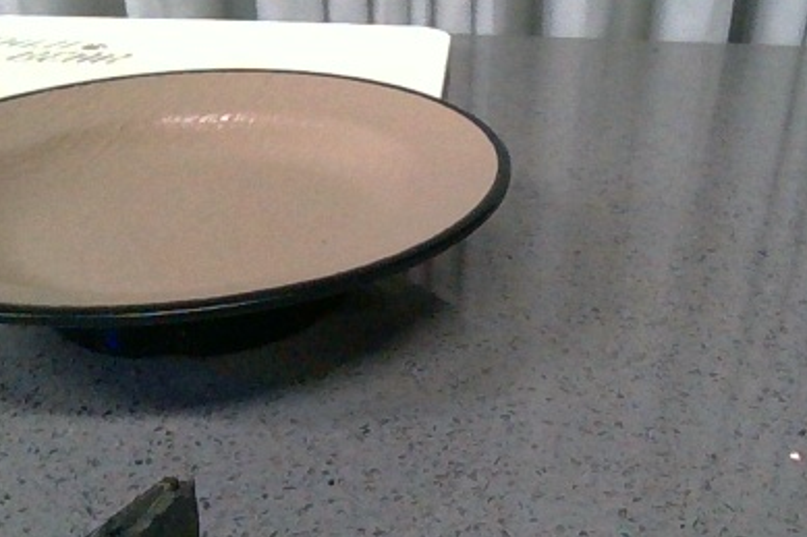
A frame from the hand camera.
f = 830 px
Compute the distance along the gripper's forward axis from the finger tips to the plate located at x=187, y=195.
approximately 23.0 cm
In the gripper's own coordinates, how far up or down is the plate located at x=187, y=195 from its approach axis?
down: 5.1 cm
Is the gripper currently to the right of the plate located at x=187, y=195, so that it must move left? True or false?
true
